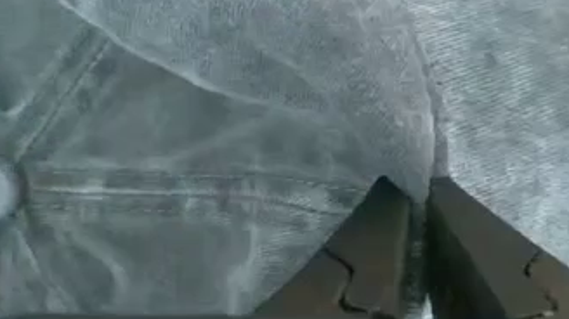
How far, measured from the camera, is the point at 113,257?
0.14 m

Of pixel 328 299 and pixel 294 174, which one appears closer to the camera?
pixel 328 299

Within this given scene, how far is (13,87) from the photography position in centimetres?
13.7

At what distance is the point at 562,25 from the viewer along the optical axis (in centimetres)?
11.8

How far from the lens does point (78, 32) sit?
133 millimetres

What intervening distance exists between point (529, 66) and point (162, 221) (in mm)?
90

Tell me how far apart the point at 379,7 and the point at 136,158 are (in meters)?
0.07

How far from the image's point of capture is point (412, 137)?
9.9 centimetres

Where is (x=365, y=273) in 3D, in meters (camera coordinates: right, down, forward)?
(0.010, 0.013, 0.068)

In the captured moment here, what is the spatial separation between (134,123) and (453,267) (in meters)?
0.09

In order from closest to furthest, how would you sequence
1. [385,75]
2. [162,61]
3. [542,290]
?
1. [542,290]
2. [385,75]
3. [162,61]

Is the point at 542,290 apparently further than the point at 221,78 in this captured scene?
No

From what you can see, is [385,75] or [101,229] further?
[101,229]

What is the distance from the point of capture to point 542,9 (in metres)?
0.12

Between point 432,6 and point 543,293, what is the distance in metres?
0.08

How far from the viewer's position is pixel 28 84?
5.36 inches

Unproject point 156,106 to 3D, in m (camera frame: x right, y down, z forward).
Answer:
(-0.029, -0.013, 0.133)

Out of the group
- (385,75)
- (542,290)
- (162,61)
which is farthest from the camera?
(162,61)

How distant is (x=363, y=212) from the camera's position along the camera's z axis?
87mm

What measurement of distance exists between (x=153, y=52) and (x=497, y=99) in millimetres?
75

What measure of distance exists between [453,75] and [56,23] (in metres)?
0.09

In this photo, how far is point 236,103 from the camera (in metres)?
0.13

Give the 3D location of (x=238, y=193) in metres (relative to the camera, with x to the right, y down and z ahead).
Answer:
(-0.010, 0.007, 0.131)
